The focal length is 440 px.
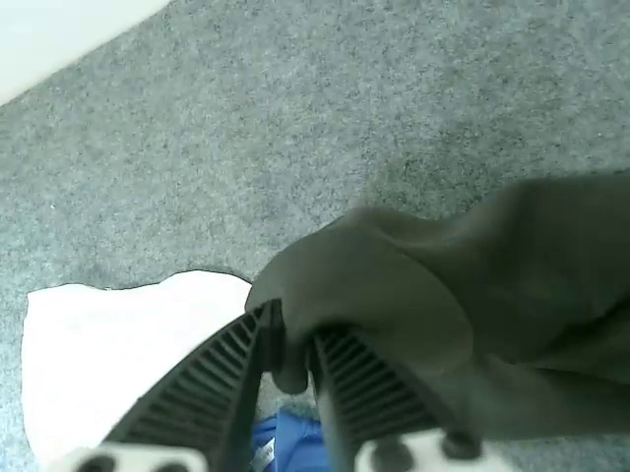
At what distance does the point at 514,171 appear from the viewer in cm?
27.4

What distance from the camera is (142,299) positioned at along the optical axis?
1.102 feet

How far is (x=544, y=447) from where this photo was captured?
0.787ft

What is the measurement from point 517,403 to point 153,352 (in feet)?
0.758

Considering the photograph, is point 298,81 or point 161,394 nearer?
point 161,394

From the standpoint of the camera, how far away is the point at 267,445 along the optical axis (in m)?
0.284

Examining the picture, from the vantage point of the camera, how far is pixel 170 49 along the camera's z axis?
1.240 ft

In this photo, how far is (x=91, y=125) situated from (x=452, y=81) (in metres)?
0.302

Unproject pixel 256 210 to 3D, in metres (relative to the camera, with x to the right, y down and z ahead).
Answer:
(-0.041, -0.019, 0.322)

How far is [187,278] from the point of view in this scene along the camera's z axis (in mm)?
328

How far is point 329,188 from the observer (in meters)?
0.310

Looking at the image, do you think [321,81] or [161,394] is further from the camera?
[321,81]

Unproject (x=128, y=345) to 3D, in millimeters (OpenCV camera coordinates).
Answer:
(-134, 79, 322)

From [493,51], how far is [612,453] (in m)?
0.246

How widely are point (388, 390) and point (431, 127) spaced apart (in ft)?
0.777

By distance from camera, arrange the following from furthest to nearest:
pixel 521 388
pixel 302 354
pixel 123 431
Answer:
pixel 521 388
pixel 302 354
pixel 123 431

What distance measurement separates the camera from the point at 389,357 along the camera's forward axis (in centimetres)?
10.3

